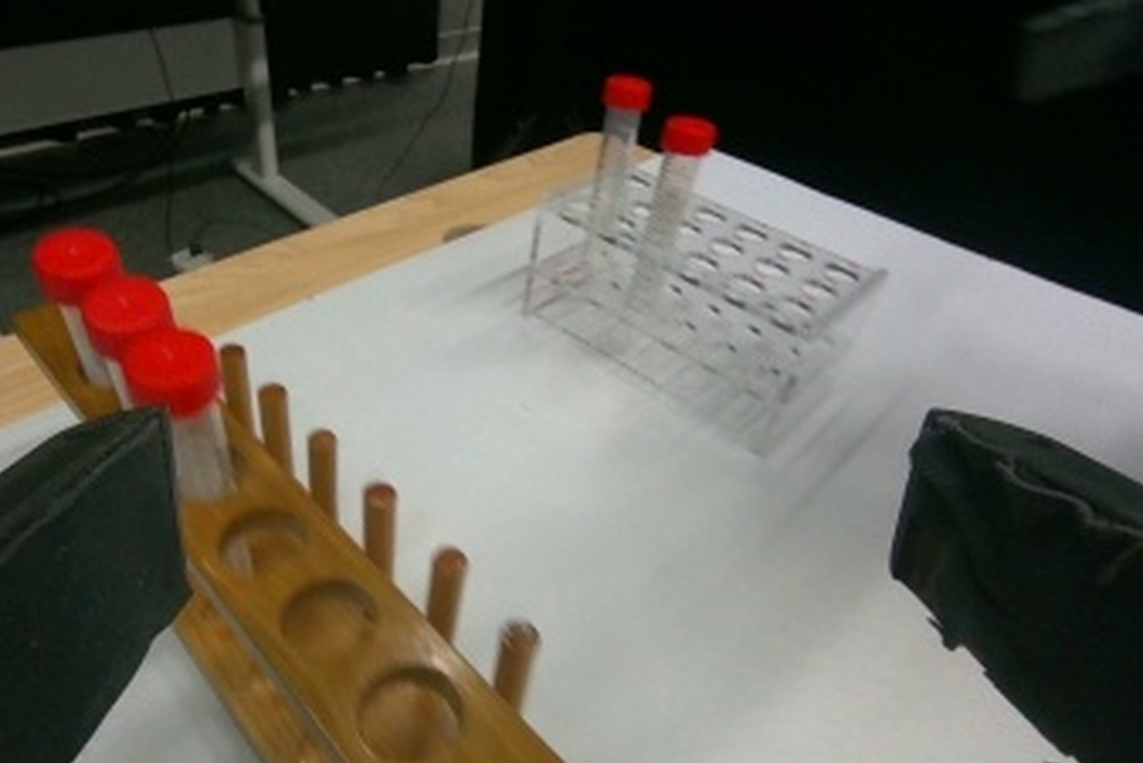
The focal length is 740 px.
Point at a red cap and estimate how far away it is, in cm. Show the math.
Pixel: (76, 252)
Edge pixels: (42, 284), (107, 235)
Size in pixels = √((107 − 42)² + (284 − 235)²) = 81 px
True size ≈ 2.1 cm
Distance from the camera = focal length × true size / size in pixels = 740 × 2.1 / 81 = 19.2 cm
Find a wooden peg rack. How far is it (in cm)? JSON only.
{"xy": [381, 727], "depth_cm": 15.6}
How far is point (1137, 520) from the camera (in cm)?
6.2
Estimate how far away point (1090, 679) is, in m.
0.064
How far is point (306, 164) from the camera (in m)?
1.965
